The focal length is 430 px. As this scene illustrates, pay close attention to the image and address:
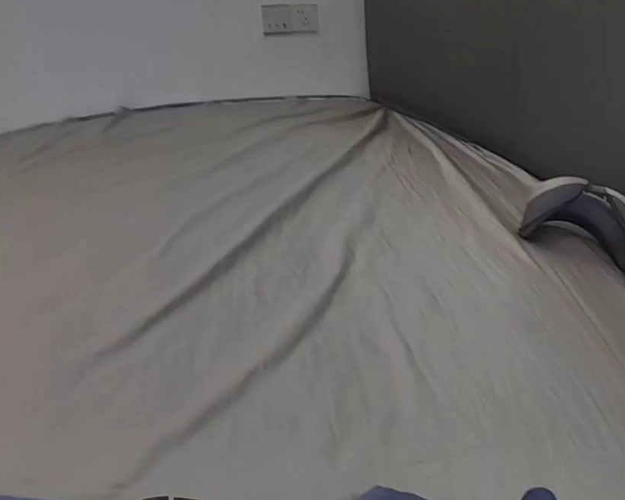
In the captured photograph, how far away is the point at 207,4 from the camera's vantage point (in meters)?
1.18

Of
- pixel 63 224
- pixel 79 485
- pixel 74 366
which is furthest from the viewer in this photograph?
pixel 63 224

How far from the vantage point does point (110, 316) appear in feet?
1.17

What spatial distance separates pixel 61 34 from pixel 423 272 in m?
1.26

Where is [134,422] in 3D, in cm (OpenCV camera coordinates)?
(-11.7, 11.7, 25.7)

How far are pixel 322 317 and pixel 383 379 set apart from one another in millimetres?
84

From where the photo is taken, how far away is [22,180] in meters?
0.70

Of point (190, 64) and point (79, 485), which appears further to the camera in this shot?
point (190, 64)

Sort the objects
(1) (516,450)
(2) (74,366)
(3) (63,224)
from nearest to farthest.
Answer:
(1) (516,450)
(2) (74,366)
(3) (63,224)

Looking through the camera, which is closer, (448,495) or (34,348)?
(448,495)

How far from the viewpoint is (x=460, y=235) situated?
1.736 feet

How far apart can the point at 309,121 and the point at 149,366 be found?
2.703ft

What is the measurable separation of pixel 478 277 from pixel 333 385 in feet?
0.75

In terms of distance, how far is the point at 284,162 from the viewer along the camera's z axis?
2.403ft

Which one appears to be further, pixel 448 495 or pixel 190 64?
pixel 190 64

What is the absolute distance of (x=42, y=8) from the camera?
1.02m

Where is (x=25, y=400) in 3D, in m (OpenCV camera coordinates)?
(-0.213, 0.112, 0.258)

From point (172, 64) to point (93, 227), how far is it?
91.7cm

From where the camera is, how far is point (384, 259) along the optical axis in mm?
465

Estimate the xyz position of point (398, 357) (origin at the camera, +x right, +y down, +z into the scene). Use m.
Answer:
(0.071, 0.082, 0.337)

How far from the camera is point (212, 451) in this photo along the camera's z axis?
245 mm

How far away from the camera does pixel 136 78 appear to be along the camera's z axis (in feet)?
4.00

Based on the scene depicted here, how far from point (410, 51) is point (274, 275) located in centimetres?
90.5
